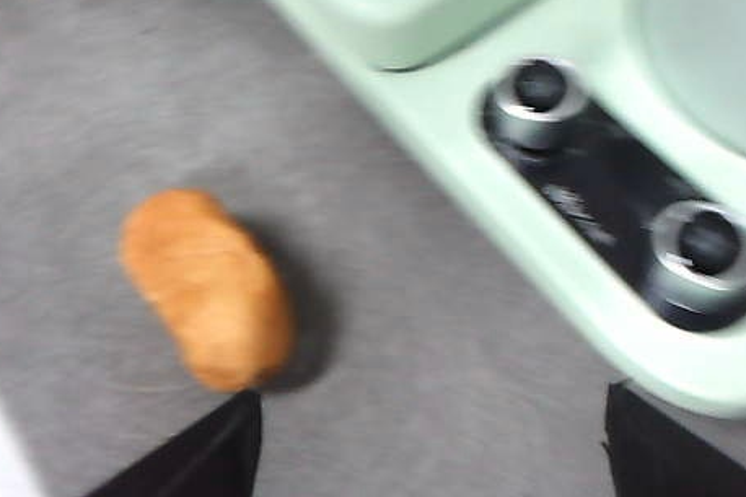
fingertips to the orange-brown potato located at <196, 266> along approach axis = 6.5 inches
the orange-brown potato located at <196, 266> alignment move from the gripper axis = 3.7 inches left / 1.8 inches down
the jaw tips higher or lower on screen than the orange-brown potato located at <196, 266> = lower
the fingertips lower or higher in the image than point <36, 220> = lower
